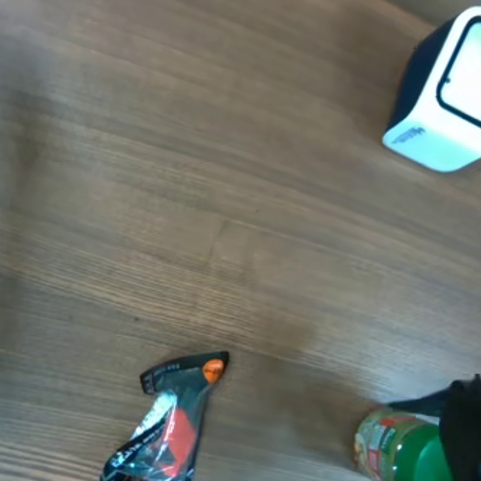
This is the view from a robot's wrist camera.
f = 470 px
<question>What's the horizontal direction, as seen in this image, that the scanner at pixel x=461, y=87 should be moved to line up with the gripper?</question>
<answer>left</answer>
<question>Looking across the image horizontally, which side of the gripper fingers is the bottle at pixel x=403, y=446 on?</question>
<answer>right</answer>
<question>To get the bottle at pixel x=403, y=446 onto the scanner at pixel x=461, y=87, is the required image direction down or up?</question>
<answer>up</answer>
